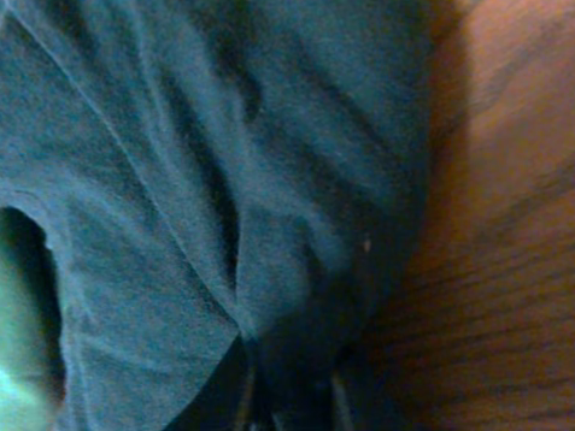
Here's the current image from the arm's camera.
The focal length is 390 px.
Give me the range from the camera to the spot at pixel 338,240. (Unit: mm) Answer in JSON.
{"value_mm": 87}
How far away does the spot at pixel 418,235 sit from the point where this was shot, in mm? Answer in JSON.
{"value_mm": 90}
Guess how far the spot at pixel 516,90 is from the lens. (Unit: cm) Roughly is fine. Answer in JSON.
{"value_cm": 8}
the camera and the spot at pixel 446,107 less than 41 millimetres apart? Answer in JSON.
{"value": false}
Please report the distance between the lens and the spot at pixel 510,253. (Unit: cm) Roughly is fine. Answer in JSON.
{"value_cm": 8}
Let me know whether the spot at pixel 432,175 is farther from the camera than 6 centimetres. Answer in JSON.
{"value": true}
